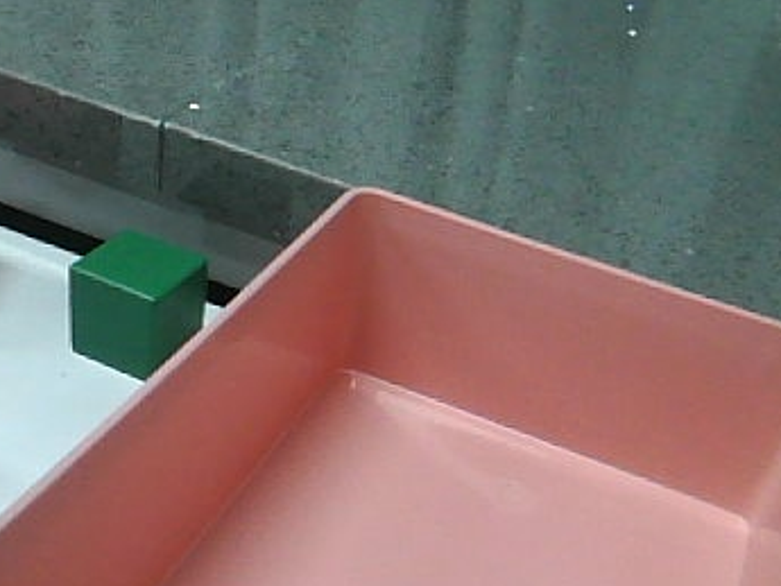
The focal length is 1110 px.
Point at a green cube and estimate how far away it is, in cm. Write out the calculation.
Location: (139, 290)
Opposite edges: (111, 366), (155, 240)
Size in the image = sqrt((155 - 111)^2 + (366 - 240)^2) = 133 px
True size: about 6.7 cm
Distance = focal length * true size / size in the image = 1110 * 6.7 / 133 = 55.9 cm
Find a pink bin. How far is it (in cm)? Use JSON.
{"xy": [526, 455], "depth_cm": 54.7}
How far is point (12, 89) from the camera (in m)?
0.58
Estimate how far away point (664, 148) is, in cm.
65.5
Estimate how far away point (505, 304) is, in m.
0.53
